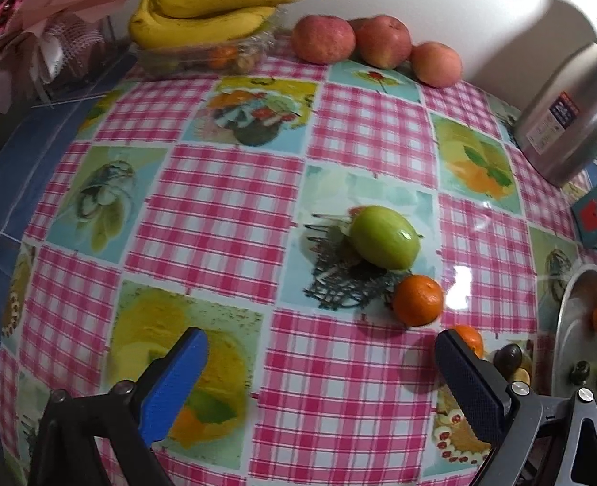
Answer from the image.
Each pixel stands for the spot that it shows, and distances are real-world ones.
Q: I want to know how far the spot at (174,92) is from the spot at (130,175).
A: roughly 0.118 meters
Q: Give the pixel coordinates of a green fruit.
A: (383,243)
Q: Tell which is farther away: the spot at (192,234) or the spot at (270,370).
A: The spot at (192,234).
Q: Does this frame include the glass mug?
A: No.
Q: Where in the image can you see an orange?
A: (419,300)
